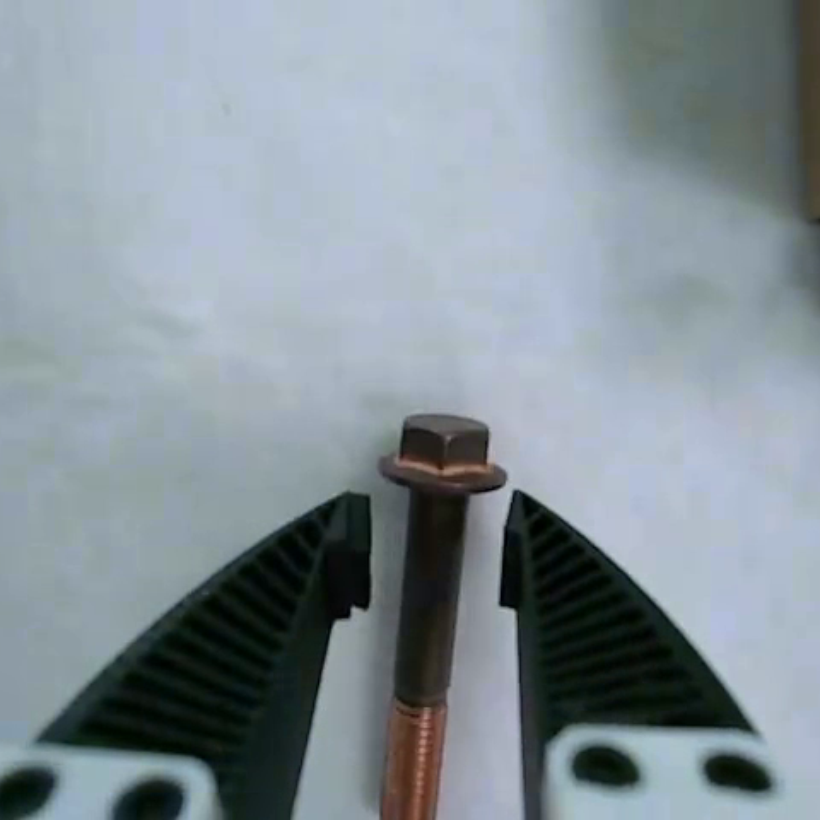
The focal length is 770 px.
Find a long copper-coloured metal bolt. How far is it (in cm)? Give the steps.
Pixel: (427, 650)
Endpoints: (443, 415), (443, 754)
Apparent size = 754 - 415 = 339 px
Actual size ~ 6.2 cm
Distance = focal length * actual size / apparent size = 770 * 6.2 / 339 = 14.1 cm
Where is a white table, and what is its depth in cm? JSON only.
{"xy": [122, 257], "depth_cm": 14.5}
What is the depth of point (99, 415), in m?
0.147
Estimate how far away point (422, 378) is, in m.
0.142
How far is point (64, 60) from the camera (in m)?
0.144
